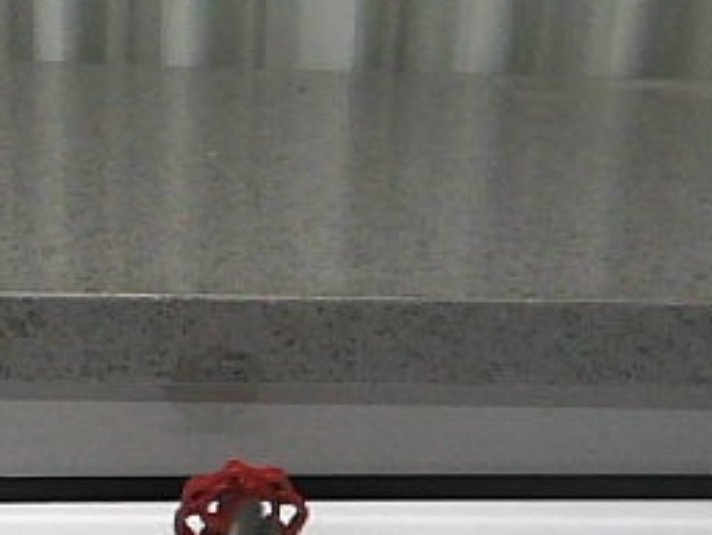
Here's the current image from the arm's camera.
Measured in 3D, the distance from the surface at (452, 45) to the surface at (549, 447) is 22 in.
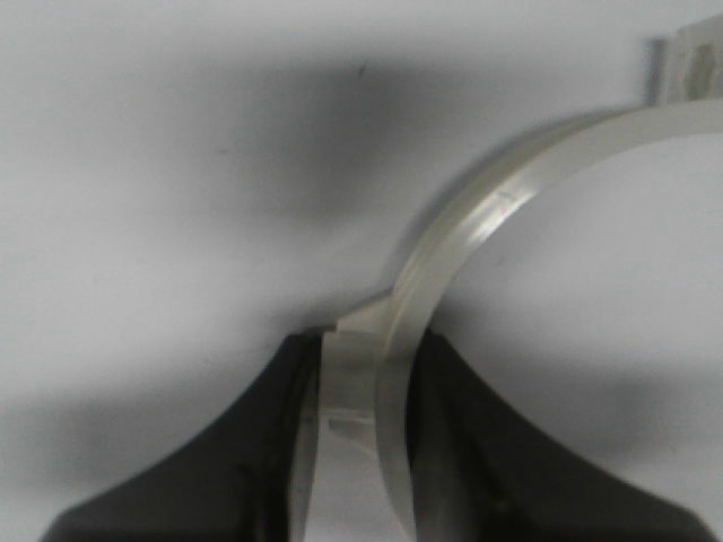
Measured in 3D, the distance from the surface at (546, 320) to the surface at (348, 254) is 2 in.
